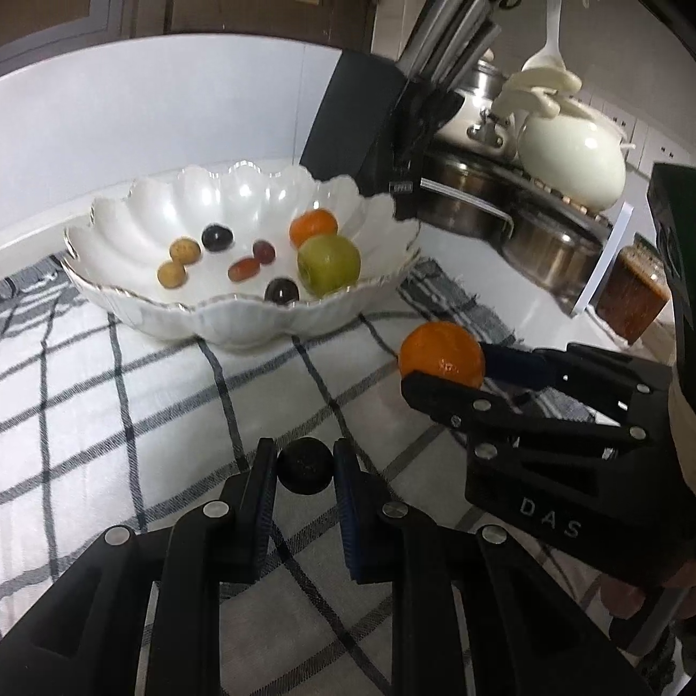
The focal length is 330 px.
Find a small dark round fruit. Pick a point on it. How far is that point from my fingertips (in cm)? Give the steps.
Where the fingertips would meet: at (304, 450), depth ≈ 13.1 cm
Small dark round fruit: at (307, 462), depth ≈ 11.7 cm
Ahead = object depth - fingertip depth = 11.7 - 13.1 = -1.4 cm
Right of the fingertips ≈ 0.1 cm
Down from the fingertips ≈ 0.1 cm
Straight-line distance = √(ahead² + right² + down²) = √((-1.4)² + 0.1² + 0.1²) = 1.4 cm
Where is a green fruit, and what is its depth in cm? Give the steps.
Position in the image: (327, 259)
Opposite edges: (299, 274), (358, 249)
Size in the image = √((358 - 299)² + (274 - 249)²) = 64 px
Physical size ≈ 4.7 cm
Distance = focal length × physical size / size in the image = 330 × 4.7 / 64 = 24.2 cm
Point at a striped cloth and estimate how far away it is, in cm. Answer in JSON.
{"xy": [36, 424], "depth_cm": 15.8}
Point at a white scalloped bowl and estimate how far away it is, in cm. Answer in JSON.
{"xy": [113, 257], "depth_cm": 24.0}
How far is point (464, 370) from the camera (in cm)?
14.3
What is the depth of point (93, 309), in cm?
23.6
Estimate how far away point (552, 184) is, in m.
0.265
